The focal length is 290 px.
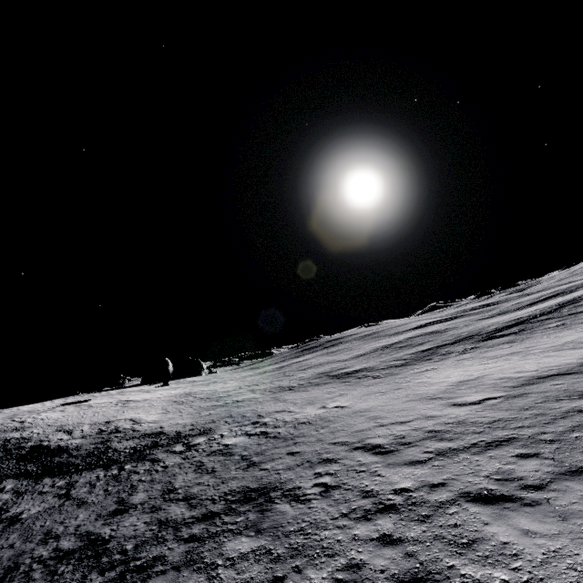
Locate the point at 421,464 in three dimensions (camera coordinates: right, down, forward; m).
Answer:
(3.68, 4.89, 8.26)

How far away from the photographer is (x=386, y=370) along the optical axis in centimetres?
2627

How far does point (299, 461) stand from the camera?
1130cm

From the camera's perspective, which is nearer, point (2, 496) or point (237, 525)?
point (237, 525)

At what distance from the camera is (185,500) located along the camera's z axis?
1105 cm

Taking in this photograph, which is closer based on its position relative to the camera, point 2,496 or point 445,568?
point 445,568

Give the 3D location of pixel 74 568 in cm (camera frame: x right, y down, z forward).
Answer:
(-655, 836, 879)

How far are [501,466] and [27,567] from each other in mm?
14965

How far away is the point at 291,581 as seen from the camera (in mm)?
5578

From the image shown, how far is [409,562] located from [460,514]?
5.04ft

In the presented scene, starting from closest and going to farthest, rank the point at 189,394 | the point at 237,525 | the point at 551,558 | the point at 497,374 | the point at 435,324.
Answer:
the point at 551,558
the point at 237,525
the point at 497,374
the point at 189,394
the point at 435,324

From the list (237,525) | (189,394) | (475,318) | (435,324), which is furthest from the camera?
(435,324)

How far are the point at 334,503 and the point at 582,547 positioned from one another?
497 centimetres

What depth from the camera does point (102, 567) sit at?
8414 mm

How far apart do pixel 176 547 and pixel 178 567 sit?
1102 millimetres

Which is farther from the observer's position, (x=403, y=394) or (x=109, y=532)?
(x=403, y=394)

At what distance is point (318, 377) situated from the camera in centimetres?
3159

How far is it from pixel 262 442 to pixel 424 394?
8.78 meters

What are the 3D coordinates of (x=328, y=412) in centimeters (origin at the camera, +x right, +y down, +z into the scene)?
(219, 716, 1730)

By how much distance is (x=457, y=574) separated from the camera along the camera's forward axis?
461 centimetres

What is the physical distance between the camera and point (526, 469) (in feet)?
21.6

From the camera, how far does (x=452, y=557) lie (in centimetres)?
493

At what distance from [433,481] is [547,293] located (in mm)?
54416
